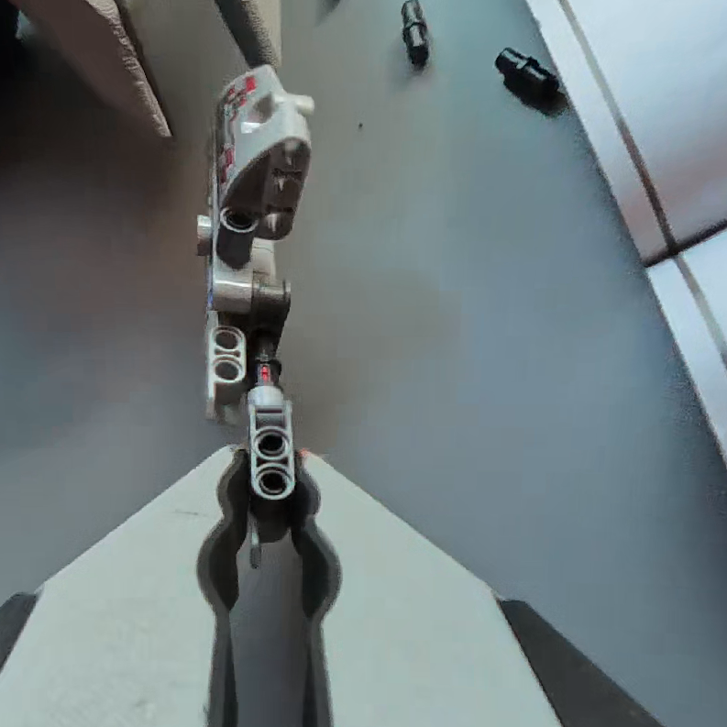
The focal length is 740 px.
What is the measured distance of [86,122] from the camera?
28.8 centimetres

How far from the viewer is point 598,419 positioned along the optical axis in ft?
0.448

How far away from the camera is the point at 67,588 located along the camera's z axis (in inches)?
3.47

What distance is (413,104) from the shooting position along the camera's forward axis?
0.196 metres

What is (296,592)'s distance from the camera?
0.152 meters

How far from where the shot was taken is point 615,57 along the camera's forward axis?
146mm

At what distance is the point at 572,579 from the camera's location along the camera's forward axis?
0.125m

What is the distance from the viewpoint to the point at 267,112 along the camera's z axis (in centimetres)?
15.4
